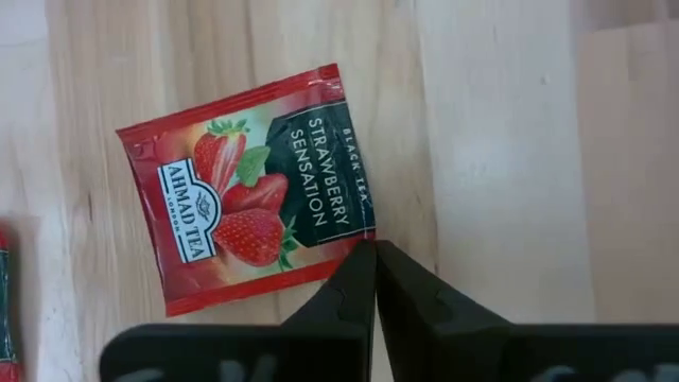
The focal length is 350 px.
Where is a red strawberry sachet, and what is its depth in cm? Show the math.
Position in the image: (248, 171)
Edge pixels: (147, 220), (361, 162)
Size in pixels = sqrt((361 - 147)^2 + (220 - 162)^2) = 222 px
Physical size ≈ 6.5 cm
Distance from the camera = focal length * physical size / size in pixels = 350 * 6.5 / 222 = 10.2 cm
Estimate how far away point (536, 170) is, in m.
0.087
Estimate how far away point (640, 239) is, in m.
0.084
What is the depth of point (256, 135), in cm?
9.4
